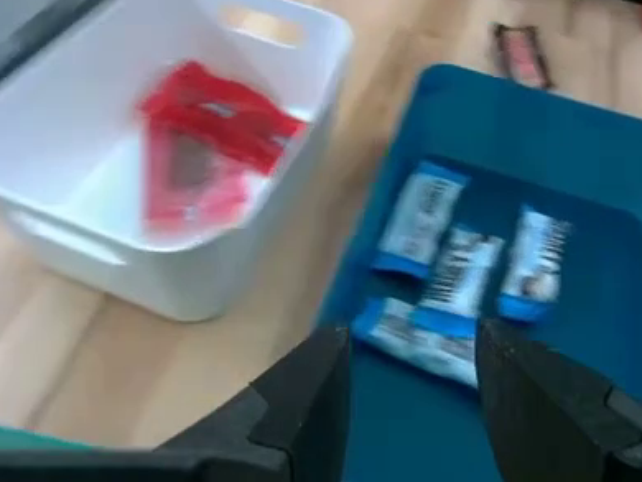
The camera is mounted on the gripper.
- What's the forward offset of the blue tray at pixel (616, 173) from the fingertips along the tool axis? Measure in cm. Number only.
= 24.6
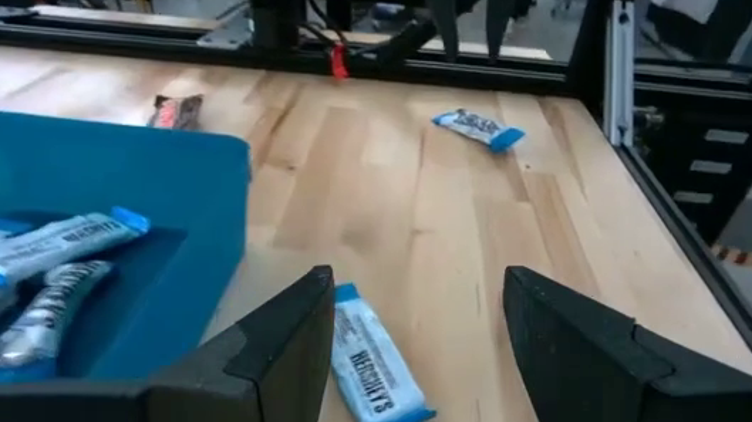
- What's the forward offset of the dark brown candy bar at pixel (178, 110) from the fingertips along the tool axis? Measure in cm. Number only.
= 30.0
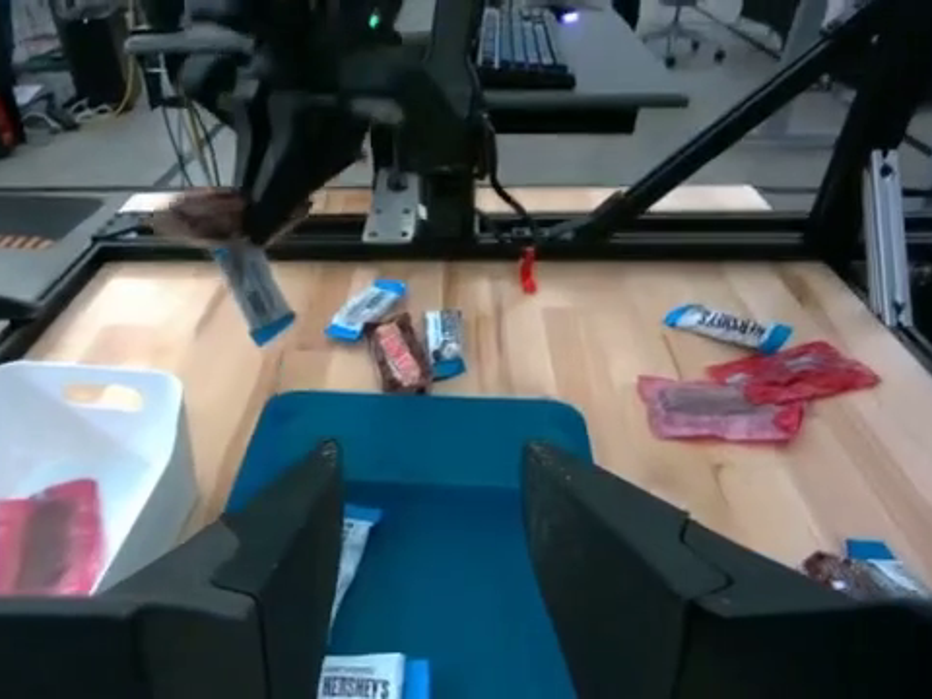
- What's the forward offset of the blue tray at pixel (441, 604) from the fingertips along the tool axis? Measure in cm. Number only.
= 17.3
